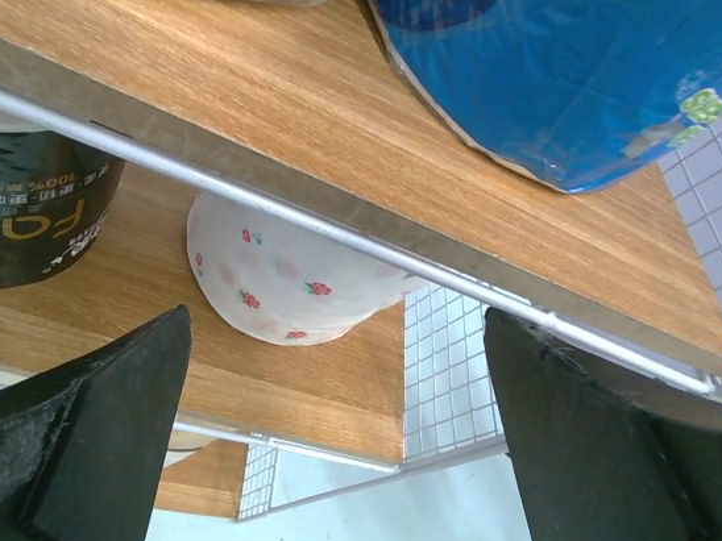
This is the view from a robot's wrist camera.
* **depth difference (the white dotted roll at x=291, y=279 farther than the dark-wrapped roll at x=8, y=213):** 47 mm
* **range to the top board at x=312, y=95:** 99 mm
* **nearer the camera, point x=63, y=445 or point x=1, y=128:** point x=63, y=445
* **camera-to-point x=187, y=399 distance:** 217 mm
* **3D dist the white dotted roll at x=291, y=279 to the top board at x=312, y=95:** 113 mm
